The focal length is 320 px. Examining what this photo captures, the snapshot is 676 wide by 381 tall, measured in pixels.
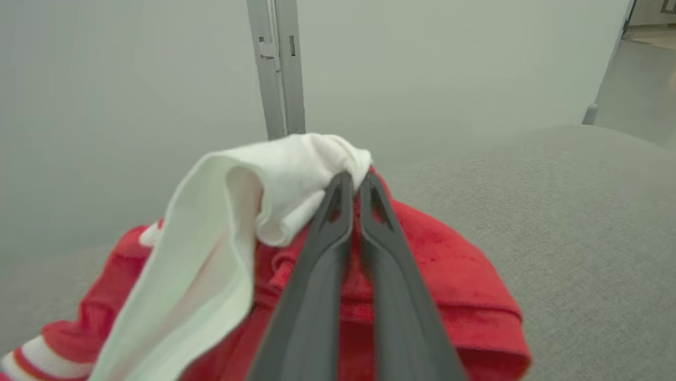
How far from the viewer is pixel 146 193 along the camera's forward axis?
0.586 meters

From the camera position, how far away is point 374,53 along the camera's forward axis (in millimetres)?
612

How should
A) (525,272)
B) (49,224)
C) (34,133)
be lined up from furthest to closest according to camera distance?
(49,224) → (34,133) → (525,272)

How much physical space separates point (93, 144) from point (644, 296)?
708mm

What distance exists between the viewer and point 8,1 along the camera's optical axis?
382 mm

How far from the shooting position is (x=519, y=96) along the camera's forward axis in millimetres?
827

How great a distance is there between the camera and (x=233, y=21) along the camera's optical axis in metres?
0.494

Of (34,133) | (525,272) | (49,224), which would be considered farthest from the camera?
(49,224)

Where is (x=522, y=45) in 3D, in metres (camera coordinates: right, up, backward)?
(0.454, 0.356, -0.743)

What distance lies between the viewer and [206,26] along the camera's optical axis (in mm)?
483

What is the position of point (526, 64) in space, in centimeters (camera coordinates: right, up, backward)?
(48.3, 32.3, -77.9)

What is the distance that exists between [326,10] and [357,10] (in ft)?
0.196

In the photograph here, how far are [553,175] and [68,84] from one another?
0.689 m

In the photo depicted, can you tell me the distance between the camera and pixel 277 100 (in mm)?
590

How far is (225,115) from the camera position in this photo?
566mm

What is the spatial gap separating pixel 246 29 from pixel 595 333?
57.0cm

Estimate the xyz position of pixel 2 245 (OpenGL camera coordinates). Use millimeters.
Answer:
(-571, -96, -537)

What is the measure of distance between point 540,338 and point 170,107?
1.871ft

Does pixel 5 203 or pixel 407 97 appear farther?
pixel 407 97

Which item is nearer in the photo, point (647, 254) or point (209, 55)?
point (647, 254)

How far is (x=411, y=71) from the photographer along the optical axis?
663mm

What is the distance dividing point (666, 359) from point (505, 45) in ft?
2.352
